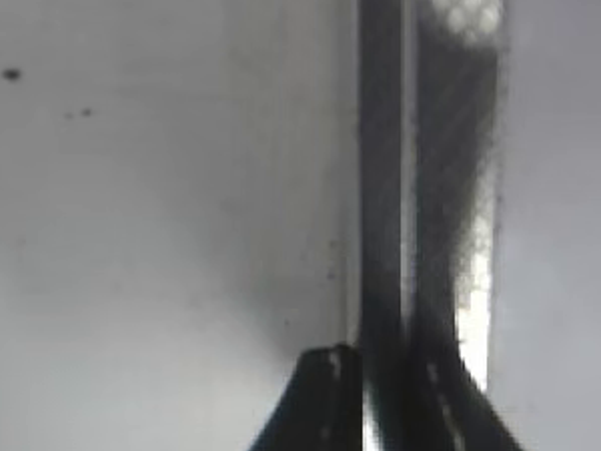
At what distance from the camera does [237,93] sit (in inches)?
4.34

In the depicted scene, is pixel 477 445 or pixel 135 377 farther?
pixel 135 377

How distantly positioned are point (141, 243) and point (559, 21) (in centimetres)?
5.5

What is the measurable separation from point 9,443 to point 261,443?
0.050m

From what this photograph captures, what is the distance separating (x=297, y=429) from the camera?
9.7 centimetres

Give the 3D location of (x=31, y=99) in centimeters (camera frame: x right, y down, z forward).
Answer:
(-3.0, -1.4, 11.1)

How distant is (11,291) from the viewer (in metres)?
0.122

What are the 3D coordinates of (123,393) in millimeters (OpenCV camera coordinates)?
(-22, 21, 128)

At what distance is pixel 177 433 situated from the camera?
131mm

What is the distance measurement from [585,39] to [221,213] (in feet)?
0.152

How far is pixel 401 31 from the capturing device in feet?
0.348

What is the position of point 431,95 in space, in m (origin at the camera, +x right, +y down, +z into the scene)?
(0.015, -0.015, 0.109)

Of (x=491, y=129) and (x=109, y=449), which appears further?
(x=109, y=449)

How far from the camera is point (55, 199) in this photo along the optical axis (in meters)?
0.116

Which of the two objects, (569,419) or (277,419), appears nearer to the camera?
(277,419)

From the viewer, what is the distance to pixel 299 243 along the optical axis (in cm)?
11.9

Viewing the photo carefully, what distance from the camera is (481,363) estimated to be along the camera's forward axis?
12.5 cm

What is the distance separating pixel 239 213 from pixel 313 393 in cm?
2.4

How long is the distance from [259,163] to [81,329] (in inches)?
1.24

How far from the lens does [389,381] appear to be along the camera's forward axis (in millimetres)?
125

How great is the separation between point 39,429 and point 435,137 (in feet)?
0.208
